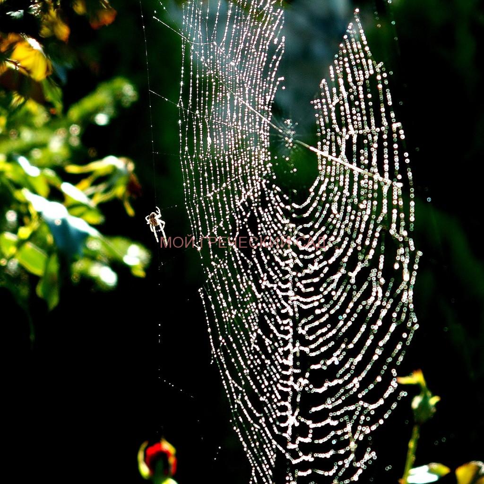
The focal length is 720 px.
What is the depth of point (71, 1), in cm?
40.0
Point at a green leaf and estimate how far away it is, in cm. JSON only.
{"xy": [62, 224], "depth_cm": 40.0}
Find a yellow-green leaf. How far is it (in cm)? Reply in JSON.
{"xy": [49, 282], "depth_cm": 43.1}
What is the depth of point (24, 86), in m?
0.408
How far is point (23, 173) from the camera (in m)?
0.453
